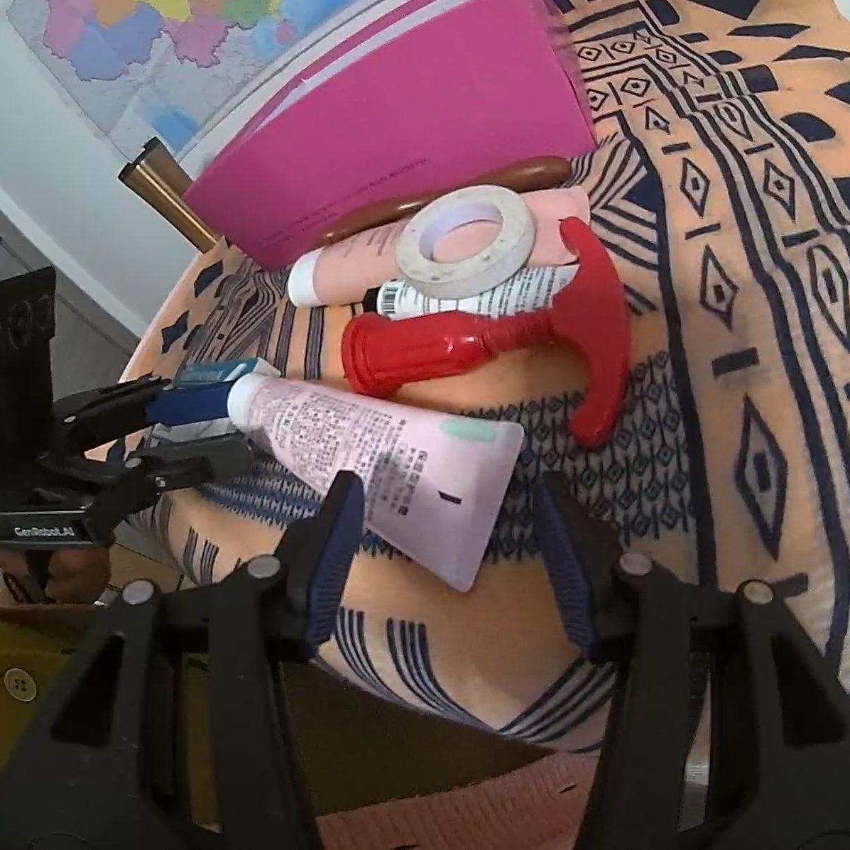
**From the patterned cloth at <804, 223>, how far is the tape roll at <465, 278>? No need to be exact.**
137 millimetres

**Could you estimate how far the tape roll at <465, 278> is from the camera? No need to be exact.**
159 millimetres

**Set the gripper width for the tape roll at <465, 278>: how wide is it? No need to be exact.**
57 millimetres

